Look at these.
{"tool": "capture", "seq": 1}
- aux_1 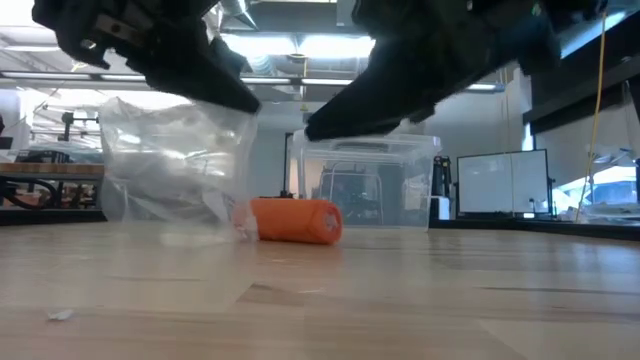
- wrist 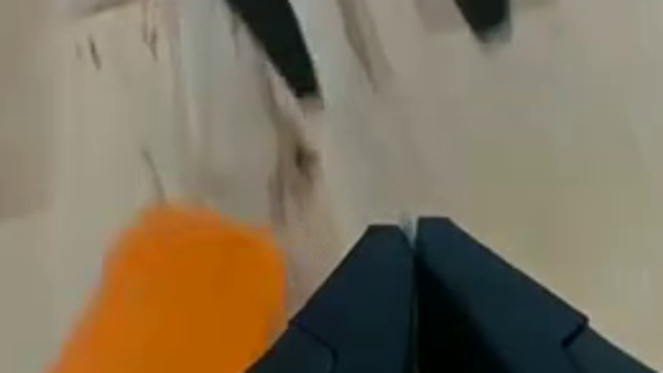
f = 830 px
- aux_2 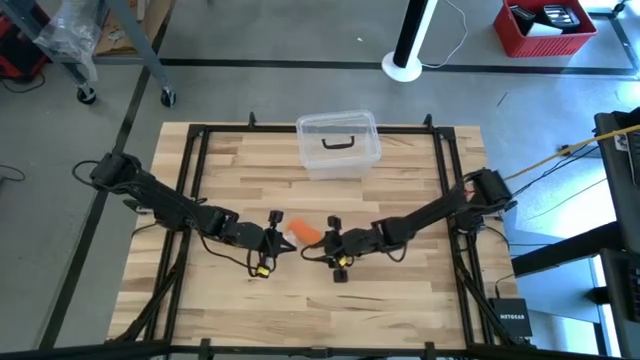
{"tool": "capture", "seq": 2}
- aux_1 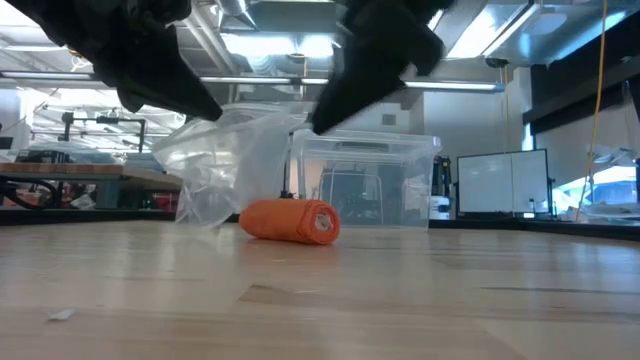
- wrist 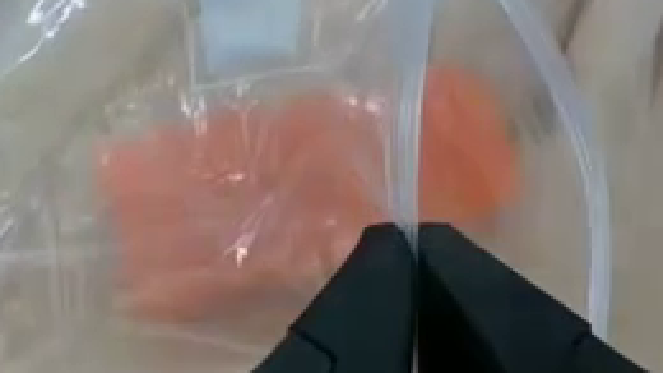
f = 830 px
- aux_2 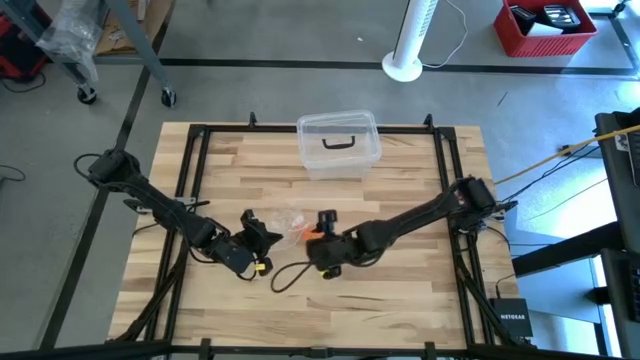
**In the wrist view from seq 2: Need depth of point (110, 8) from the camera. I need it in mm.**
292 mm

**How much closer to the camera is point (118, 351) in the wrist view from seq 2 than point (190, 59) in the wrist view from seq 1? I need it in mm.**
60 mm

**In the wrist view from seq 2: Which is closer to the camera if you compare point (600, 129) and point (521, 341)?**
point (521, 341)

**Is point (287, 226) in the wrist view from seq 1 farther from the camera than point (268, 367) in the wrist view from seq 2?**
yes

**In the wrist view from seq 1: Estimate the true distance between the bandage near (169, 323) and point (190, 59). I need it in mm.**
110 mm

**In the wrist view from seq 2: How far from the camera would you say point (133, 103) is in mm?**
270 mm

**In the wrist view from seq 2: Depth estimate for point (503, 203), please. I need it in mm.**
256 mm

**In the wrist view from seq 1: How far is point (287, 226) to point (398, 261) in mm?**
157 mm

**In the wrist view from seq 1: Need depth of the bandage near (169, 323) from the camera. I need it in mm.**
212 mm

